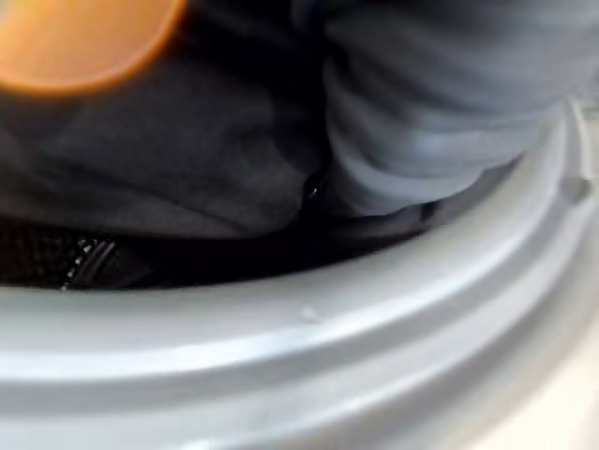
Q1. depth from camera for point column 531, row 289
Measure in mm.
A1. 88 millimetres

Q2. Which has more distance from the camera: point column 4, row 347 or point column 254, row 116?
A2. point column 254, row 116

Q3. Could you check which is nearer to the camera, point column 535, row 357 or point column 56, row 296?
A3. point column 56, row 296

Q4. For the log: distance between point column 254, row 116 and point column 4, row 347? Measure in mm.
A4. 69 millimetres

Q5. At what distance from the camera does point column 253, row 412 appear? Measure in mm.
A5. 59 millimetres

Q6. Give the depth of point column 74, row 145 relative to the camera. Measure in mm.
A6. 73 millimetres

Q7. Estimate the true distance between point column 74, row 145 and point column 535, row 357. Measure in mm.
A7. 137 millimetres

